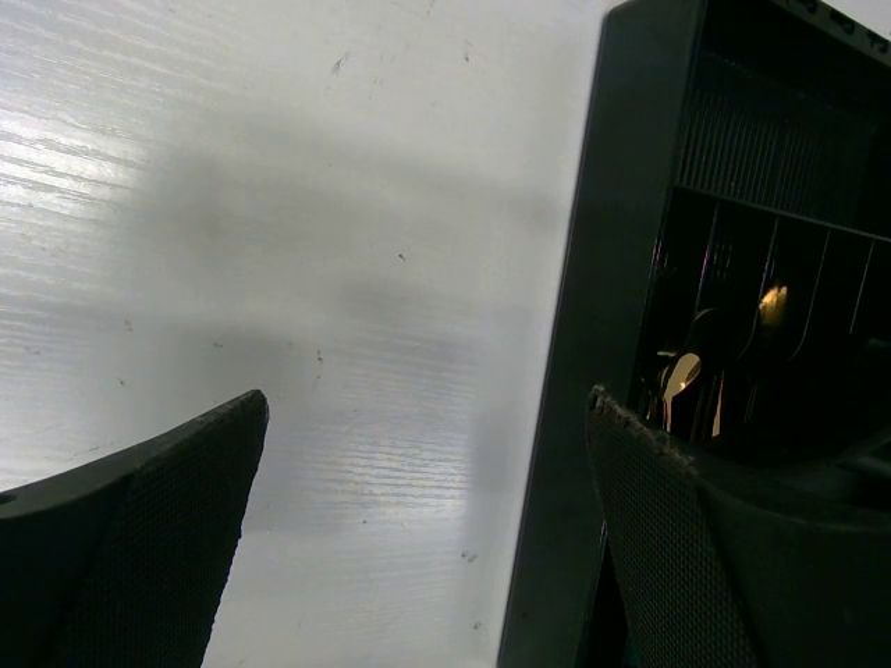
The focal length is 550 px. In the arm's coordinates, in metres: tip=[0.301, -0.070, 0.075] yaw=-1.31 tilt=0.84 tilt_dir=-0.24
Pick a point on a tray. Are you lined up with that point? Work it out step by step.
Tray: pixel (585, 348)
Spot straight below the gripper: (348, 356)
Offset right in the image ≈ 0.093 m
Offset up in the image ≈ 0.000 m
Image right, in the arm's axes = (cos(yaw), sin(yaw)) = (cos(-1.31), sin(-1.31)) = (0.258, -0.966)
Image up, in the arm's axes = (-sin(yaw), cos(yaw)) = (0.966, 0.258)
Move = offset right * image right + offset up * image up = 0.093 * (0.258, -0.966) + 0.000 * (0.966, 0.258) = (0.024, -0.090) m
Target = tip + move = (0.301, -0.070) + (0.024, -0.090) = (0.325, -0.160) m
Length of the move = sqrt(0.024^2 + (-0.090)^2) = 0.093 m
Lined up (within 0.02 m)? 0.093 >= 0.02, so no
